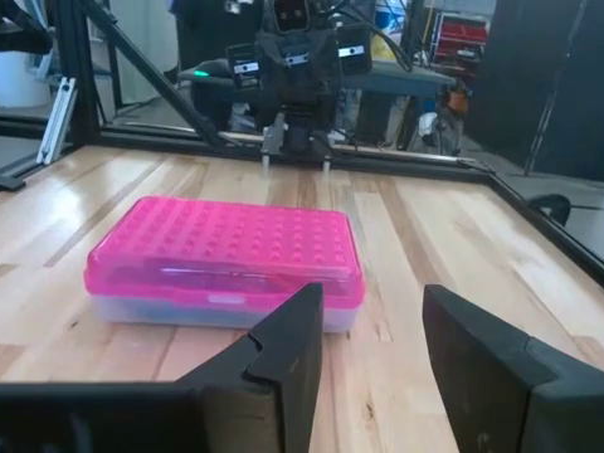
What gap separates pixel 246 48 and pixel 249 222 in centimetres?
28.3

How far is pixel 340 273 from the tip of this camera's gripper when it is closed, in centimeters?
20.7

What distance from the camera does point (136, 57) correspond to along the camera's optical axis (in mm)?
680

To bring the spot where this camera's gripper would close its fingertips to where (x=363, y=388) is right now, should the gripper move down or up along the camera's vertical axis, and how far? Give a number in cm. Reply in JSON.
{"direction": "down", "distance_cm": 9.8}

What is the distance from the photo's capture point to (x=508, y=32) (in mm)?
4070

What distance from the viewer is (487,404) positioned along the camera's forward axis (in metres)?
0.068

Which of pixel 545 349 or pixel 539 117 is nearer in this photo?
pixel 545 349

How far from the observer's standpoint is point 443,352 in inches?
3.45

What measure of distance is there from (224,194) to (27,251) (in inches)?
9.72

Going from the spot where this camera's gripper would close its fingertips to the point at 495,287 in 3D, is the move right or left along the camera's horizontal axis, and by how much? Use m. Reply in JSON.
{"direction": "right", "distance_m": 0.190}

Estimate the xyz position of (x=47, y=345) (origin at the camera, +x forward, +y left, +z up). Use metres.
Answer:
(0.308, 0.184, -0.086)

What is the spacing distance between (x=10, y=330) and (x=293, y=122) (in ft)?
1.669

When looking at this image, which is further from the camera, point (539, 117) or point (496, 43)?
point (496, 43)

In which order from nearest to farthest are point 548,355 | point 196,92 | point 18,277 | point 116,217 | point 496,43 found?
point 548,355 < point 18,277 < point 116,217 < point 196,92 < point 496,43

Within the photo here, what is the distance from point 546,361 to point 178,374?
0.275 m

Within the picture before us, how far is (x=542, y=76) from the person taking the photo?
3.635m

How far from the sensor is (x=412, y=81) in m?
1.192

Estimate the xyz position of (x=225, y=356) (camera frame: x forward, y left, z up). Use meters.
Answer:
(0.067, 0.012, -0.021)

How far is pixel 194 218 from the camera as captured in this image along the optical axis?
1.206 ft

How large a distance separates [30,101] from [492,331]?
4.741 m

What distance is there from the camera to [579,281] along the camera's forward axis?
0.450 metres

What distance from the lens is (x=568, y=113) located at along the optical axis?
140.48 inches

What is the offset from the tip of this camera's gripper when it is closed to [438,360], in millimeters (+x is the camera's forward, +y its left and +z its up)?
(-17, -12, -12)

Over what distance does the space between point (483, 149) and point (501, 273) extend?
15.316ft

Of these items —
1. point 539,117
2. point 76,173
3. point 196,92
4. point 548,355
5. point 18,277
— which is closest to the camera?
point 548,355

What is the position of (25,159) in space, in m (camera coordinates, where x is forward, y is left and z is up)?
(0.624, 0.402, 0.098)

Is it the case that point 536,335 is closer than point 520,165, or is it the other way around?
point 536,335
